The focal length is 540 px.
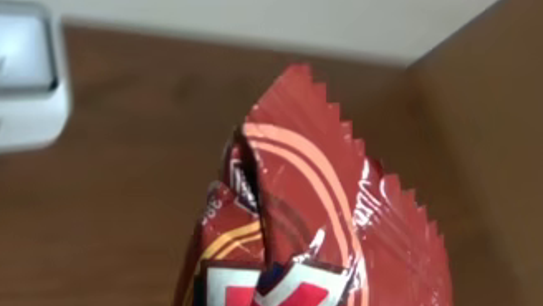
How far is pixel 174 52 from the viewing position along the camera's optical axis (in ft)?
2.255

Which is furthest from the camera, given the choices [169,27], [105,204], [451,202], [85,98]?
[451,202]

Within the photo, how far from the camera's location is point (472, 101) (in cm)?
97.6

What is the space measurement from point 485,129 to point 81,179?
0.703 meters

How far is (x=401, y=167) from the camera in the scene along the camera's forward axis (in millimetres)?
876

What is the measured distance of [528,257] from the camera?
912 millimetres

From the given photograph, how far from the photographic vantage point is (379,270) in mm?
126

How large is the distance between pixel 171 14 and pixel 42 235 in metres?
0.317

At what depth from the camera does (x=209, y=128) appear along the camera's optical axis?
663 mm

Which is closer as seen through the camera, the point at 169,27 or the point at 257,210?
the point at 257,210

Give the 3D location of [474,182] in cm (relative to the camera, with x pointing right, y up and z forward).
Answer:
(34.3, -5.2, 97.7)

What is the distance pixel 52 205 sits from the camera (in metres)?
0.492

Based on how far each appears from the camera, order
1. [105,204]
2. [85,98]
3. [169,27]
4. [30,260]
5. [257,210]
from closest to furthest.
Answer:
[257,210]
[30,260]
[105,204]
[85,98]
[169,27]

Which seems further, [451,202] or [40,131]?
[451,202]

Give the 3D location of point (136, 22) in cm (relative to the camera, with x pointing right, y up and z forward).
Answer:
(-16.5, 16.0, 64.3)

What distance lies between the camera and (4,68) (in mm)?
445

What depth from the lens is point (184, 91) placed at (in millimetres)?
666

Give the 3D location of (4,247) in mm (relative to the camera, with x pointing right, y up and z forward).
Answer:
(-237, -84, 447)

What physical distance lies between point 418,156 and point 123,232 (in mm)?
556

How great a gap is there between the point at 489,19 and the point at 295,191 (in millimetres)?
936

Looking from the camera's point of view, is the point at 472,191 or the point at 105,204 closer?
the point at 105,204

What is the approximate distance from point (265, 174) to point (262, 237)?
13 millimetres

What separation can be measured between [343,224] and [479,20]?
936 millimetres
